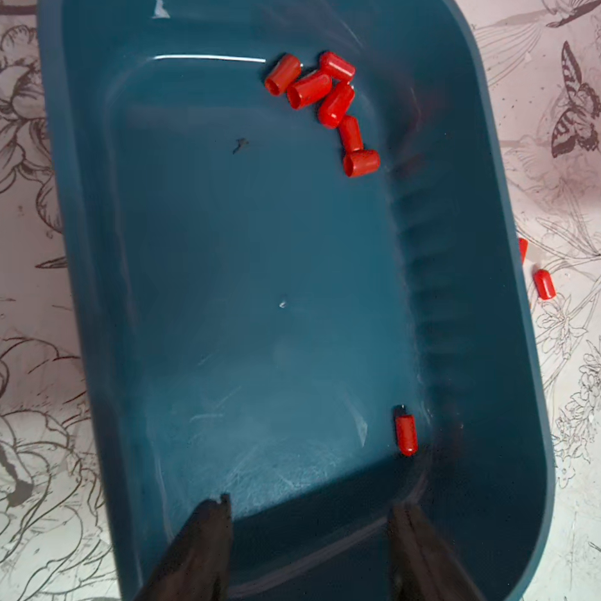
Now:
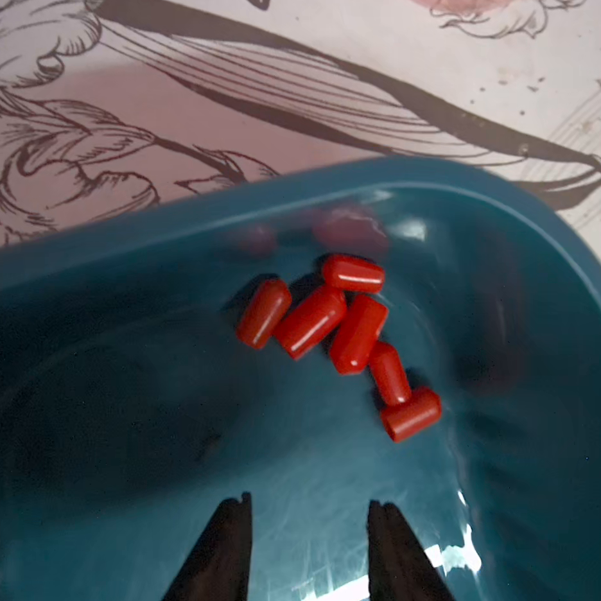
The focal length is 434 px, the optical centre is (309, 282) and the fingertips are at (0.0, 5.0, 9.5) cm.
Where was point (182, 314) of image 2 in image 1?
[234, 61]
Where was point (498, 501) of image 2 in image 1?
[409, 220]
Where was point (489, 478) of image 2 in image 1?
[405, 207]
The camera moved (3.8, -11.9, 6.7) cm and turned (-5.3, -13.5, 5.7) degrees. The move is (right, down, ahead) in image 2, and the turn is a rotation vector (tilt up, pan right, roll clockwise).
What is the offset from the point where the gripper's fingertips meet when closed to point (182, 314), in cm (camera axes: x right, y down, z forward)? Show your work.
In image 1: (234, 61)
Lens distortion: small
Corrected for the turn = (234, 61) rotated by (5.3, 13.5, -5.7) degrees = (311, 17)
Shift in y = 17 - 314 = -297 px
Pixels from centre = 17 - 282 = -265 px
Depth = (focal length * move down - pixels from centre * move ahead) / shift = (434 * (-11.9) - (-265) * 6.7) / (-297) = (-5164.6 - (-1775.5)) / (-297) = -3389.1 / (-297) = 11.4 cm
Right of the camera = (x - centre x) * depth / focal length = (182 - 309) * 11.4 / 434 = -3.3 cm
Down from the camera = (y - centre y) * depth / focal length = (314 - 282) * 11.4 / 434 = 0.8 cm
Offset = (right, down, depth) - fingertips = (-3.3, 0.8, 11.4) - (0.0, 5.0, 9.5) = (-3.3, -4.2, 1.9) cm
Between the fingers? no
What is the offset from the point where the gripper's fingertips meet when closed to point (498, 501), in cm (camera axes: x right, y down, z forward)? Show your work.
In image 1: (409, 220)
Lens distortion: small
Corrected for the turn = (409, 220) rotated by (5.3, 13.5, -5.7) degrees = (519, 155)
Shift in y = 155 - 501 = -346 px
Pixels from centre = 155 - 282 = -127 px
Depth = (focal length * move down - pixels from centre * move ahead) / shift = (434 * (-11.9) - (-127) * 6.7) / (-346) = (-5164.6 - (-850.9)) / (-346) = -4313.7 / (-346) = 12.5 cm
Right of the camera ~ 5.5 cm
Down from the camera ~ 5.9 cm
Offset = (right, down, depth) - fingertips = (5.5, 5.9, 12.5) - (0.0, 5.0, 9.5) = (5.5, 0.9, 3.0) cm
Between the fingers? no
